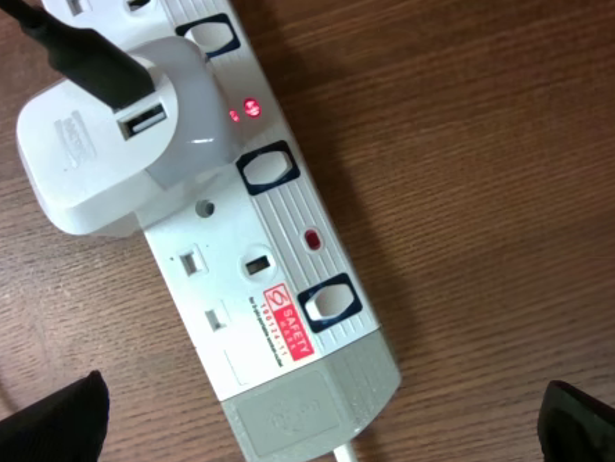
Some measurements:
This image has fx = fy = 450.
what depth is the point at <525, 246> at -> 17.3 centimetres
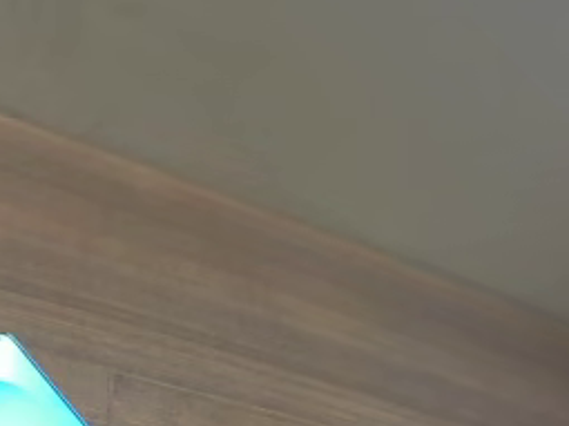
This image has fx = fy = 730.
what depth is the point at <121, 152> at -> 62.2 centimetres
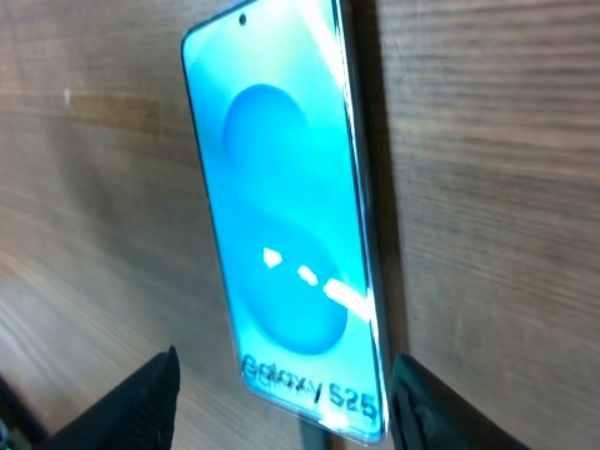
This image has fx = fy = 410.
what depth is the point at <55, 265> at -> 29.2 centimetres
